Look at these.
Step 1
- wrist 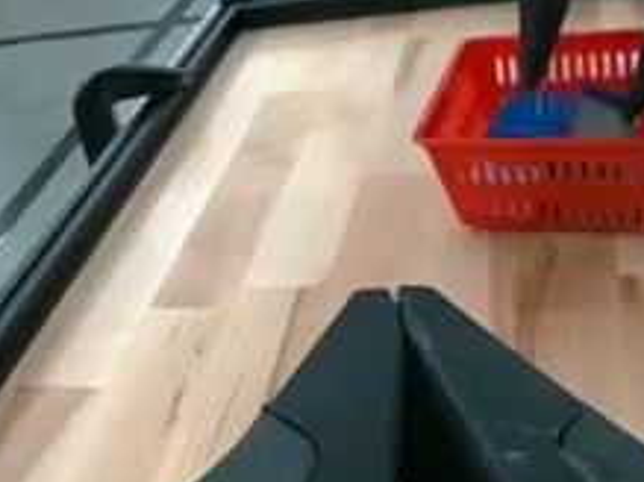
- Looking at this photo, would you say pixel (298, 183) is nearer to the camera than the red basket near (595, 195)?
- No.
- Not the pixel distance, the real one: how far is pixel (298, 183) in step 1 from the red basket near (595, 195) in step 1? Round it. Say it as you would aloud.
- Seventeen centimetres.
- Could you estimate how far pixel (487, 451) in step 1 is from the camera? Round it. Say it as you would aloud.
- Seven centimetres.
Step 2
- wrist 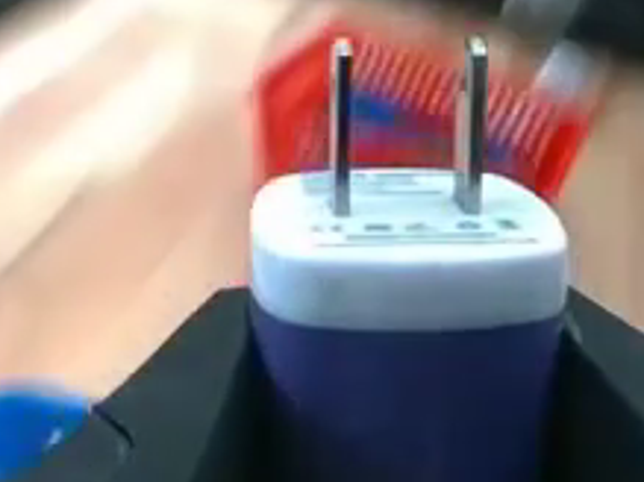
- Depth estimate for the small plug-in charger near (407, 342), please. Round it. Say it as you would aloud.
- Nine centimetres.
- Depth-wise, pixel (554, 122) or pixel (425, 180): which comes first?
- Pixel (425, 180).
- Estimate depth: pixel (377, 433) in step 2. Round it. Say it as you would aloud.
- Nine centimetres.
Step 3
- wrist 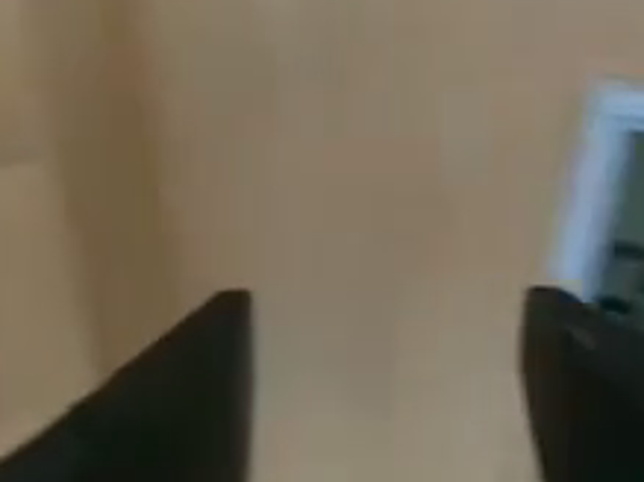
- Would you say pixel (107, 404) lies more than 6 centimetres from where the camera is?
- Yes.
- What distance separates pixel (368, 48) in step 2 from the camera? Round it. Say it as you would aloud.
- Fifty-two centimetres.
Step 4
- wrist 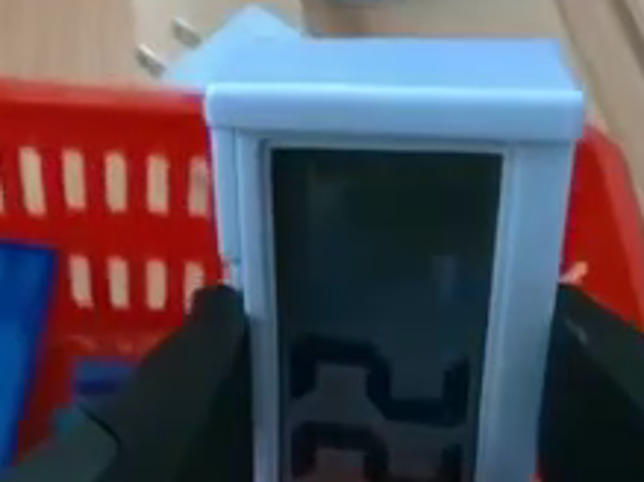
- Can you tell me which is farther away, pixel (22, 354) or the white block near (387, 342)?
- Pixel (22, 354).
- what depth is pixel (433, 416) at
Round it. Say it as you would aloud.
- Ten centimetres.
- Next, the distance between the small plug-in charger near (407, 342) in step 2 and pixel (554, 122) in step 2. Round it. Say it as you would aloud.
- Forty-three centimetres.
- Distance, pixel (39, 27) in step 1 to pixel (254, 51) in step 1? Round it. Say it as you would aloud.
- Two hundred eighty-five centimetres.
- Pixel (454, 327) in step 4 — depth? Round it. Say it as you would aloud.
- Ten centimetres.
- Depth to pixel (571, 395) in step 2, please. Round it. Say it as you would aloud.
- Nine centimetres.
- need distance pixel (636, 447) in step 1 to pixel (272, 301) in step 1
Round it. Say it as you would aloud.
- Thirty-nine centimetres.
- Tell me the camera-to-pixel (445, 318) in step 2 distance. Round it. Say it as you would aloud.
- Nine centimetres.
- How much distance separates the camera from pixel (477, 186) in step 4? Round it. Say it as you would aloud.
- Nine centimetres.
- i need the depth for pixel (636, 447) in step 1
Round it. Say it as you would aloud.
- Seven centimetres.
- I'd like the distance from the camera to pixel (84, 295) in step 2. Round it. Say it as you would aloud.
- Forty centimetres.
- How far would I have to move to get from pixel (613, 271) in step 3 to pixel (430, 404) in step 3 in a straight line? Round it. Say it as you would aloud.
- Five centimetres.
